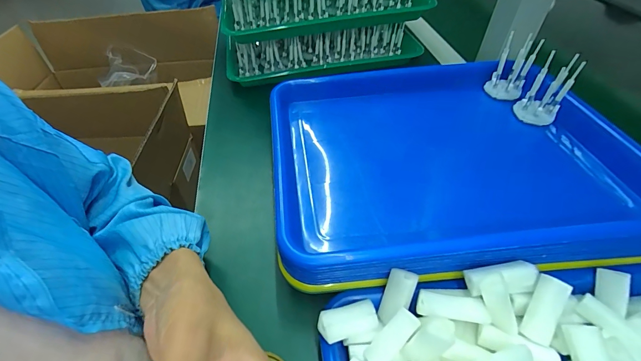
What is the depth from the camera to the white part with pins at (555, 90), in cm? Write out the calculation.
Edge pixels: (576, 53), (526, 124)
True size across the view ≈ 9.2 cm
Apparent size = √((576 − 526)² + (124 − 53)²) = 87 px
Focal length ≈ 320 px
Depth = focal length × true size ÷ apparent size = 320 × 9.2 ÷ 87 = 33.8 cm
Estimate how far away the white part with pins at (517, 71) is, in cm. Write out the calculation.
Edge pixels: (531, 33), (498, 100)
True size across the view ≈ 8.6 cm
Apparent size = √((531 − 498)² + (100 − 33)²) = 75 px
Depth = focal length × true size ÷ apparent size = 320 × 8.6 ÷ 75 = 36.7 cm
